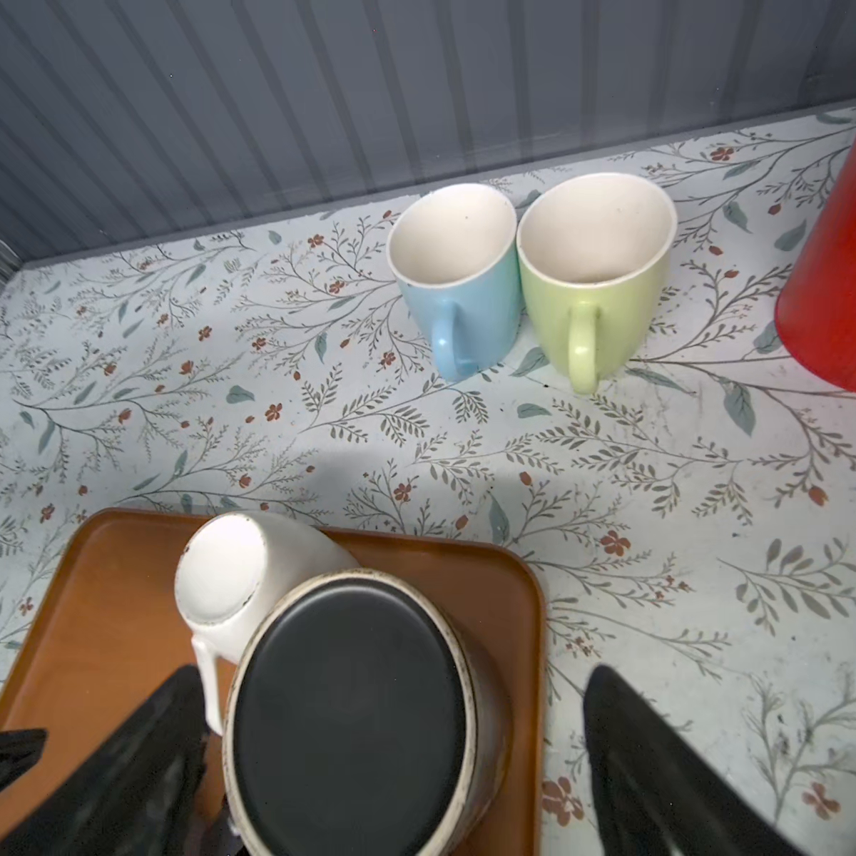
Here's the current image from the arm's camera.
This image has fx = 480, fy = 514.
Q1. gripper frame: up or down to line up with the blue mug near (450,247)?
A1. To aim directly at the blue mug near (450,247), the end effector must shift, in its own frame, up.

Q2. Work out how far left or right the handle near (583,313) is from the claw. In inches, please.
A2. Roughly 4.0 inches right for the handle near (583,313).

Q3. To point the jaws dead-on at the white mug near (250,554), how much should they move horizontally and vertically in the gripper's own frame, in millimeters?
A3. Aligning the claw with the white mug near (250,554) in the end effector's frame takes 68 millimeters left and 74 millimeters down.

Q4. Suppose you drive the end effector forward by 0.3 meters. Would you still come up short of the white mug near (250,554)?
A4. No

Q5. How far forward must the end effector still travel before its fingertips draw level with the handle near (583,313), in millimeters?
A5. The handle near (583,313) is 186 millimeters ahead.

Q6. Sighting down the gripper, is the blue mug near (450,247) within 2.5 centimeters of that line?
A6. No

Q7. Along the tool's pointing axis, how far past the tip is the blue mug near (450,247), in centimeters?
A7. The blue mug near (450,247) is 28.9 centimeters ahead.

